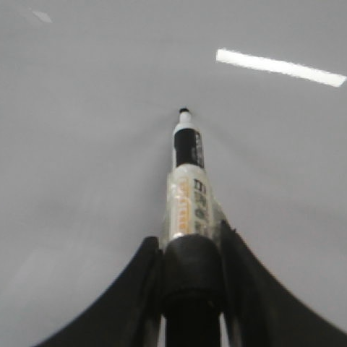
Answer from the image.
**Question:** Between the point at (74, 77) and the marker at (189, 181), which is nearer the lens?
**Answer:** the marker at (189, 181)

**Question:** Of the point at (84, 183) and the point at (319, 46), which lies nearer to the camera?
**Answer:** the point at (319, 46)

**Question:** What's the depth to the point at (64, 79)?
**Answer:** 21.0 cm

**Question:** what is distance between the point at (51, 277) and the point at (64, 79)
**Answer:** 12.4 cm

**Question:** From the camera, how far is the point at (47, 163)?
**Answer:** 21.9 cm

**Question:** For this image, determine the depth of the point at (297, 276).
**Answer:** 20.6 cm

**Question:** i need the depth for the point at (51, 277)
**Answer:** 23.3 cm

